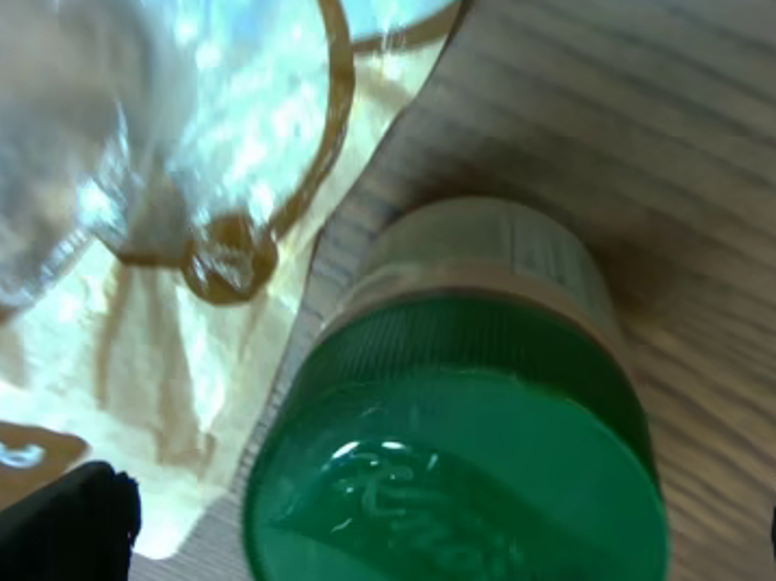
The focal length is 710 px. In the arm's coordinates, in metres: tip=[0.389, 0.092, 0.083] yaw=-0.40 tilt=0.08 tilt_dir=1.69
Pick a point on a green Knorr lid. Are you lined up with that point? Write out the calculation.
Green Knorr lid: at (458, 519)
Where the gripper would land: (467, 493)
Gap right in the image ≈ -0.002 m
Gap up in the image ≈ -0.004 m
Image right, in the arm's axes = (cos(yaw), sin(yaw)) = (cos(-0.40), sin(-0.40)) = (0.921, -0.389)
Image up, in the arm's axes = (-sin(yaw), cos(yaw)) = (0.389, 0.921)
Move = gap right × image right + gap up × image up = -0.002 × (0.921, -0.389) + (-0.004) × (0.389, 0.921) = (-0.003, -0.003) m
Target = tip + move = (0.389, 0.092) + (-0.003, -0.003) = (0.386, 0.089) m
Distance to move = √((-0.003)² + (-0.003)²) = 0.004 m
Lined up (within 0.02 m)? 0.004 < 0.02, so yes
